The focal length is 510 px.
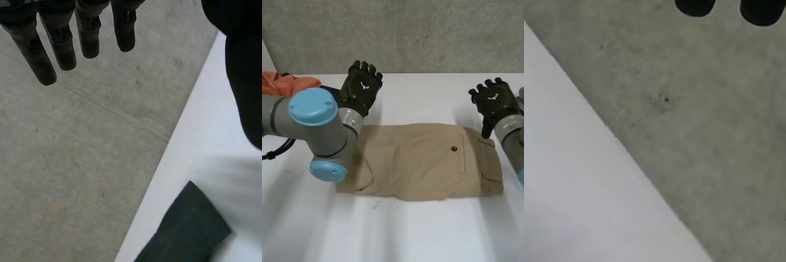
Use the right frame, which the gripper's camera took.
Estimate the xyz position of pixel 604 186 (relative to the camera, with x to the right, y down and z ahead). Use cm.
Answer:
(-5.0, 5.5, 50.2)

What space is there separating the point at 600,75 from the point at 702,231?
230 mm

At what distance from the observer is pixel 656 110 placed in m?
0.627

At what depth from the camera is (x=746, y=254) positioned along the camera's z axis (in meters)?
0.614

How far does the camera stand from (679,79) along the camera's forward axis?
617 millimetres

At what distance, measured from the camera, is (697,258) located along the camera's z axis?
585 millimetres

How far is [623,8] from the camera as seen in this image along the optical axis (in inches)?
24.69

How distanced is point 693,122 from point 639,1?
0.155m

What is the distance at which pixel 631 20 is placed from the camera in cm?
62.6

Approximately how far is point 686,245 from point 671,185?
83 millimetres

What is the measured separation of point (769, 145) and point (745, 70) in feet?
0.292

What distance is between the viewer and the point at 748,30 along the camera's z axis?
59.4 centimetres

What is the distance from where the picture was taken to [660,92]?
62.4 centimetres

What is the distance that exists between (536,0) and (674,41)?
0.610ft

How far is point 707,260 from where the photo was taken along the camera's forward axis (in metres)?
0.613

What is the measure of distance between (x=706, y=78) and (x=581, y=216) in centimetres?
26.2

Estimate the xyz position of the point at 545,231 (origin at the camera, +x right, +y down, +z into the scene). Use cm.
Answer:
(-7.9, 7.2, 35.5)

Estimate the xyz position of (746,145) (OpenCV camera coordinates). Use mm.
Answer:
(105, 18, 605)
